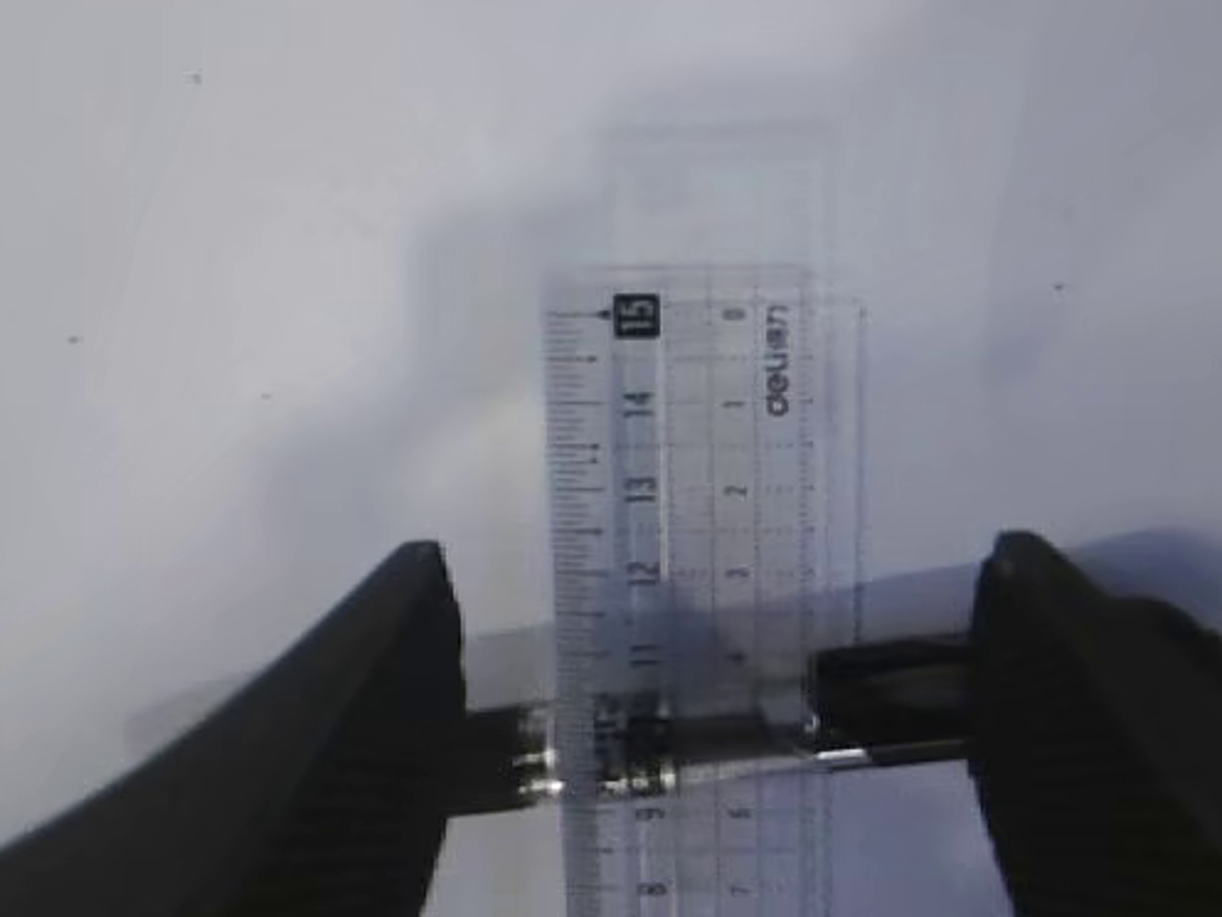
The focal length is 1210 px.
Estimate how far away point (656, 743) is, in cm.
14.5
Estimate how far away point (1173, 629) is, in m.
0.14
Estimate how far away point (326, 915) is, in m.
0.08
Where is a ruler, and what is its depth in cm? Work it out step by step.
Location: (695, 383)
Edges: (556, 614), (842, 610)
Span in the image = sqrt((842 - 556)^2 + (614 - 610)^2) = 286 px
True span: about 3.5 cm
Distance = focal length * true span / span in the image = 1210 * 3.5 / 286 = 14.8 cm
